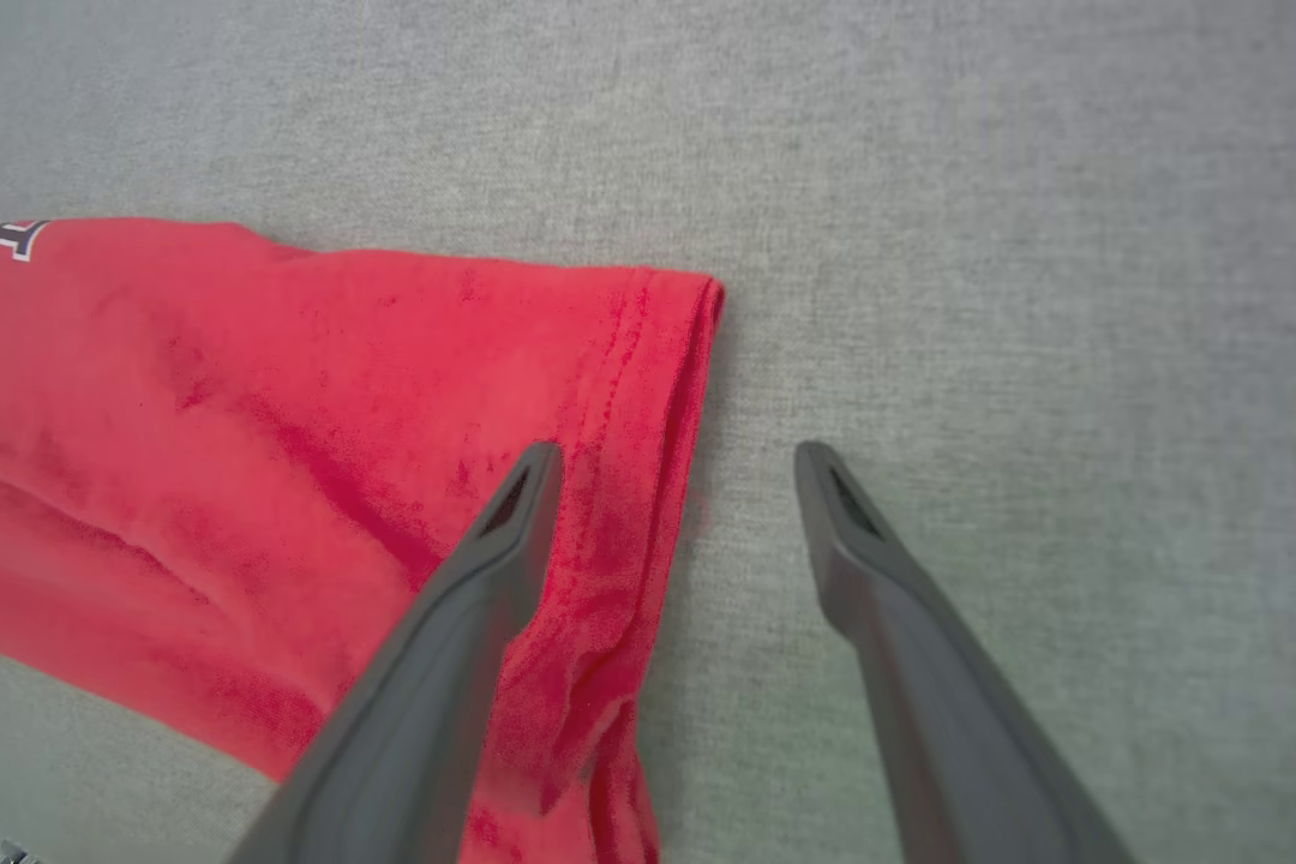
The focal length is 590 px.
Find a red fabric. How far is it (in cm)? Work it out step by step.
Position in the image: (227, 415)
Edges: (260, 770), (315, 253)
Size in pixels = √((315 − 260)² + (770 − 253)²) = 520 px
Real size ≈ 13.0 cm
Depth = focal length × real size / size in pixels = 590 × 13.0 / 520 = 14.8 cm
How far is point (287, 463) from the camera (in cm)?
14.4
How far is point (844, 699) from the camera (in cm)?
11.1
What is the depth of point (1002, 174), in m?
0.12
